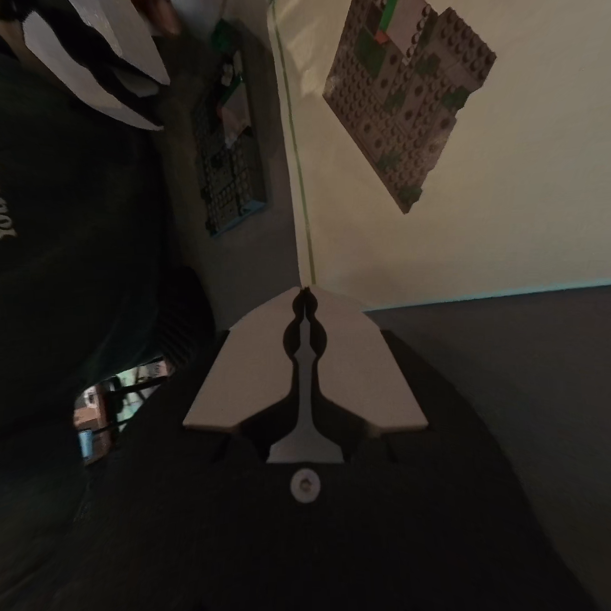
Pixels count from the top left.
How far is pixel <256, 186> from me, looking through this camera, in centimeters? 18.6 centimeters
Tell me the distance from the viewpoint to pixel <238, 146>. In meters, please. 0.188 meters
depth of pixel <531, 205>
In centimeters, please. 8.6 centimeters
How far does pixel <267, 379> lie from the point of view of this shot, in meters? 0.076 meters
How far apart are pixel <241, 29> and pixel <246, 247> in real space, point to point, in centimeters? 15.4 centimeters
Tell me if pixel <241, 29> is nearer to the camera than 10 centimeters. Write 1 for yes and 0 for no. 0
